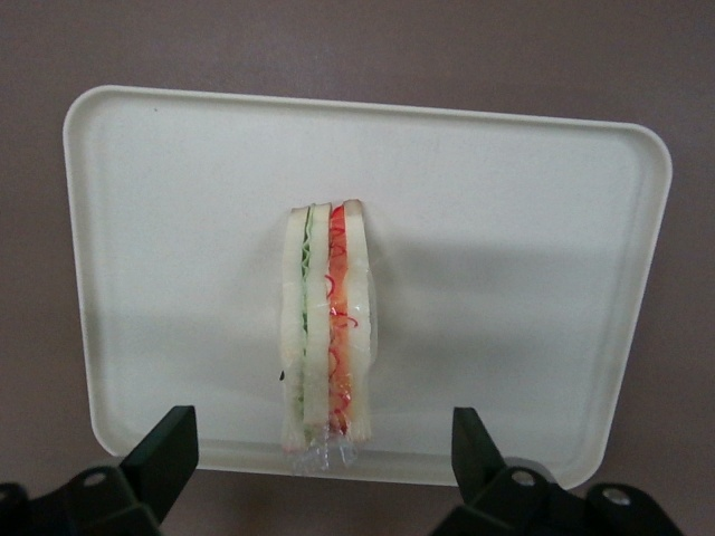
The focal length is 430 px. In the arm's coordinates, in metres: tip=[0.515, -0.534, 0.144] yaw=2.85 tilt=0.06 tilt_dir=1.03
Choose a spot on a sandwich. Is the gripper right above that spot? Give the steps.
Sandwich: at (325, 336)
Where the gripper would land: (338, 347)
Error right in the picture ≈ -0.007 m
Error up in the picture ≈ 0.005 m
Picture right, in the arm's axes = (cos(yaw), sin(yaw)) = (cos(2.85), sin(2.85)) = (-0.958, 0.287)
Picture up, in the arm's axes = (-sin(yaw), cos(yaw)) = (-0.287, -0.958)
Move = error right · picture right + error up · picture up = -0.007 · (-0.958, 0.287) + 0.005 · (-0.287, -0.958) = (0.005, -0.007) m
New position = tip + move = (0.515, -0.534) + (0.005, -0.007) = (0.520, -0.541) m
Length of the move = √(0.005² + (-0.007)²) = 0.009 m
Lined up (within 0.02 m)? 0.009 < 0.02, so yes
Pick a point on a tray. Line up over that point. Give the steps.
Tray: at (514, 280)
Where the gripper would land: (338, 347)
Error right in the picture ≈ 0.115 m
Error up in the picture ≈ 0.016 m
Picture right, in the arm's axes = (cos(yaw), sin(yaw)) = (cos(2.85), sin(2.85)) = (-0.958, 0.287)
Picture up, in the arm's axes = (-sin(yaw), cos(yaw)) = (-0.287, -0.958)
Move = error right · picture right + error up · picture up = 0.115 · (-0.958, 0.287) + 0.016 · (-0.287, -0.958) = (-0.115, 0.018) m
New position = tip + move = (0.515, -0.534) + (-0.115, 0.018) = (0.400, -0.516) m
Length of the move = √((-0.115)² + 0.018²) = 0.116 m
Lined up already (within 0.02 m)? 0.116 ≥ 0.02, so no
